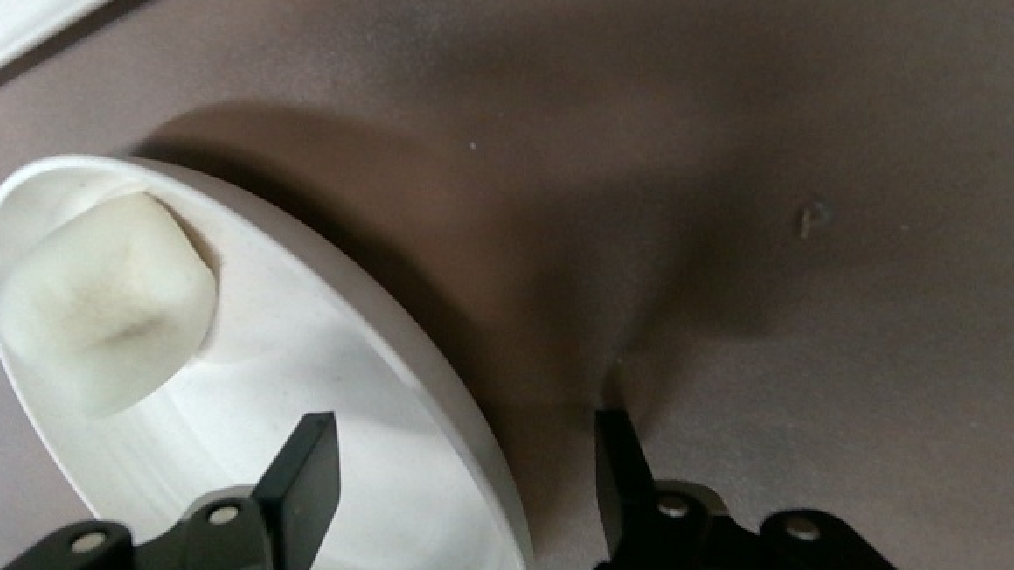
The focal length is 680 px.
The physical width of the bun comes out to 5.4 centimetres.
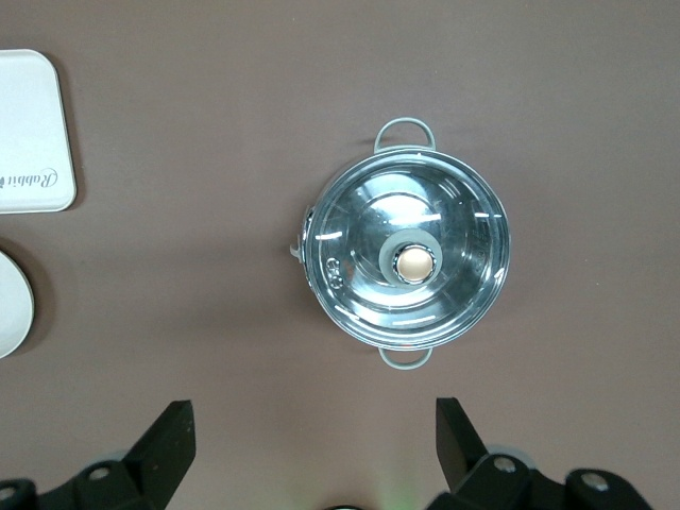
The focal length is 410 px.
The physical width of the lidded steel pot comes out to 24.4 centimetres.
